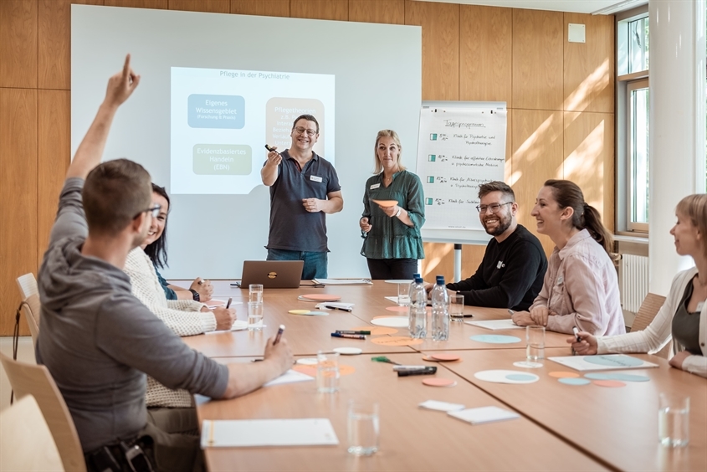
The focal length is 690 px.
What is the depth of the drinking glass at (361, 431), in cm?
146.1
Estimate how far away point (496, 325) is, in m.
3.039
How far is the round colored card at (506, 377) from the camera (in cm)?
208.5
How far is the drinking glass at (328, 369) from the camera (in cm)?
191.4
